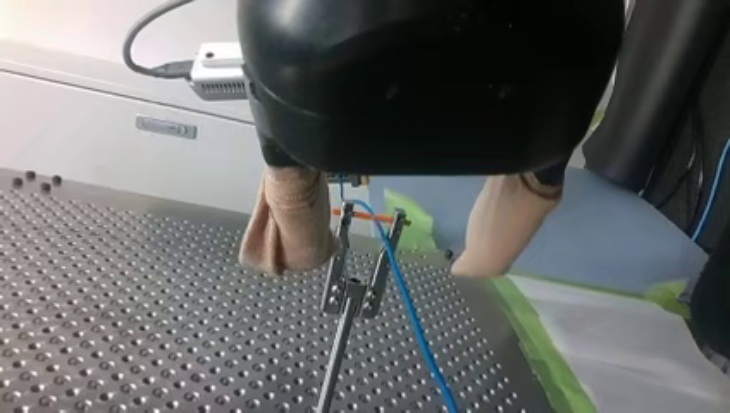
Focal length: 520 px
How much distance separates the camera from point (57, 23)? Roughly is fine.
About 1.01m.
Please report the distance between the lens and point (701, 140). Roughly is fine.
About 1.04m.
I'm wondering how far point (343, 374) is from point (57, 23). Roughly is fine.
About 0.98m.
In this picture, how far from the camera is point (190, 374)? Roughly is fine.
About 0.37m.
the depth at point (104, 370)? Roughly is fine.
About 0.35m.
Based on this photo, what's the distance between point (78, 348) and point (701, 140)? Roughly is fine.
About 1.12m.
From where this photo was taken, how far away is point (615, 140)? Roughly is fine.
About 1.18m.
